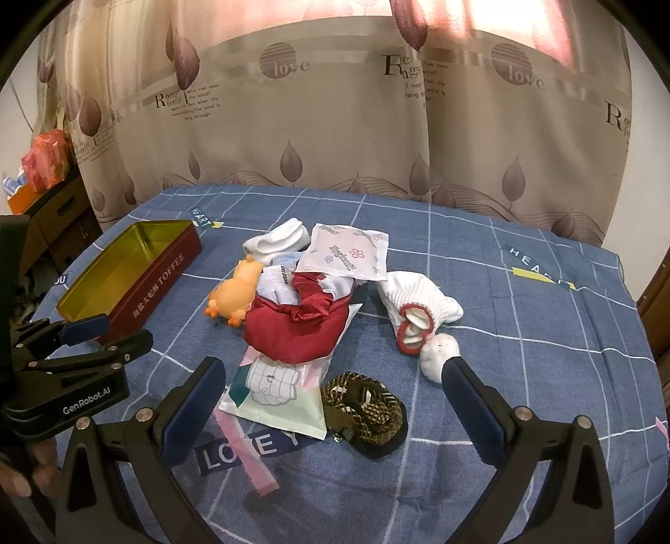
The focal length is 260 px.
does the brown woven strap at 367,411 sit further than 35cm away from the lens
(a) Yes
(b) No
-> b
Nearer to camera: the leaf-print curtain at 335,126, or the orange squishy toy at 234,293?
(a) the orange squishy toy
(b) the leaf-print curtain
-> a
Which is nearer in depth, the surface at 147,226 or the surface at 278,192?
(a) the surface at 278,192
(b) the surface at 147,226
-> b
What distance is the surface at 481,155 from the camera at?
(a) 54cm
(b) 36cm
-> b
